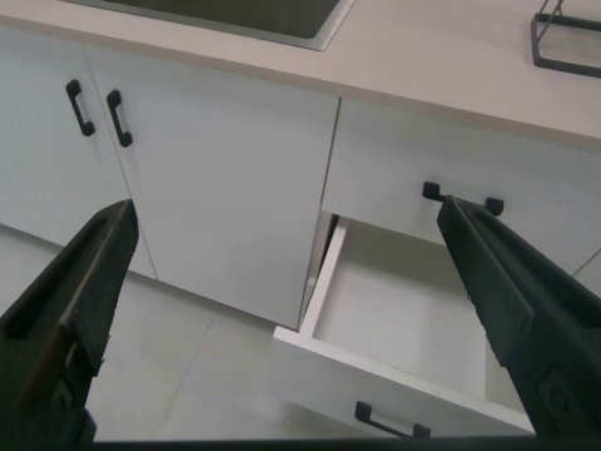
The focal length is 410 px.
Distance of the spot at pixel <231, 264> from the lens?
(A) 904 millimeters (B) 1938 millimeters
(A)
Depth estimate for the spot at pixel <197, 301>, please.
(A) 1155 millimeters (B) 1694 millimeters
(A)
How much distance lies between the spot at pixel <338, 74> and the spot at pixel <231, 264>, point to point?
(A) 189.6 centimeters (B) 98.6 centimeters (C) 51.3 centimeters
(C)
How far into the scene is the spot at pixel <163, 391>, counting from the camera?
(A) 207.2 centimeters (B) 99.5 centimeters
(B)
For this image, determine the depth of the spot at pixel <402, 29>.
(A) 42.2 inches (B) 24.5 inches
(B)
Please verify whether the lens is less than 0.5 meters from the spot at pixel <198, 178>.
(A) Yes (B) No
(B)
